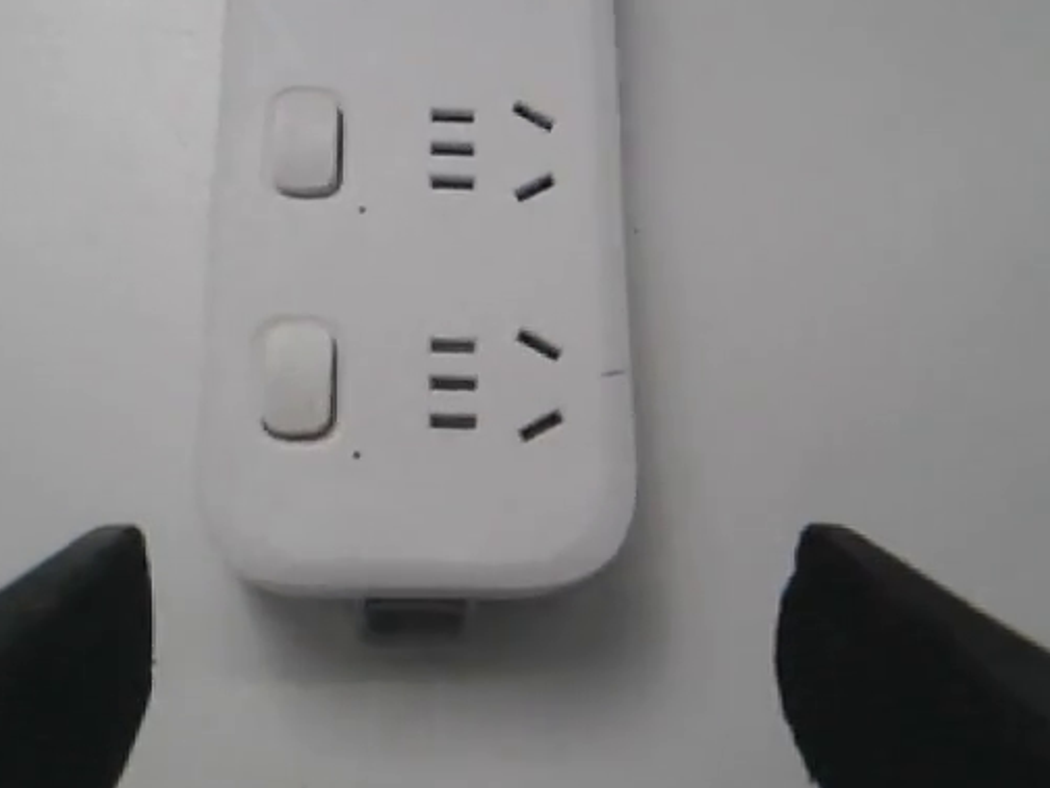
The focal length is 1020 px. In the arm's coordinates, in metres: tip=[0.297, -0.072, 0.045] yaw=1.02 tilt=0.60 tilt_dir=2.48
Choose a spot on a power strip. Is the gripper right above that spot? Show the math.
Power strip: pixel (427, 331)
Where the gripper would land: (442, 631)
Gap right in the picture ≈ -0.004 m
Gap up in the picture ≈ 0.049 m
Picture right, in the arm's axes = (cos(yaw), sin(yaw)) = (cos(1.02), sin(1.02)) = (0.523, 0.852)
Picture up, in the arm's axes = (-sin(yaw), cos(yaw)) = (-0.852, 0.523)
Move = gap right × picture right + gap up × picture up = -0.004 × (0.523, 0.852) + 0.049 × (-0.852, 0.523) = (-0.044, 0.022) m
Goal = tip + move = (0.297, -0.072) + (-0.044, 0.022) = (0.253, -0.050) m
Distance to move = √((-0.044)² + 0.022²) = 0.049 m
Lined up (within 0.02 m)? 0.049 ≥ 0.02, so no
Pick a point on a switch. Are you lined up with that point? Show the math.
Switch: pixel (300, 379)
Where the gripper would land: (442, 631)
Gap right in the picture ≈ -0.025 m
Gap up in the picture ≈ 0.041 m
Picture right, in the arm's axes = (cos(yaw), sin(yaw)) = (cos(1.02), sin(1.02)) = (0.523, 0.852)
Picture up, in the arm's axes = (-sin(yaw), cos(yaw)) = (-0.852, 0.523)
Move = gap right × picture right + gap up × picture up = -0.025 × (0.523, 0.852) + 0.041 × (-0.852, 0.523) = (-0.048, 0.000) m
Goal = tip + move = (0.297, -0.072) + (-0.048, 0.000) = (0.249, -0.072) m
Distance to move = √((-0.048)² + 0.000²) = 0.048 m
Lined up (within 0.02 m)? 0.048 ≥ 0.02, so no
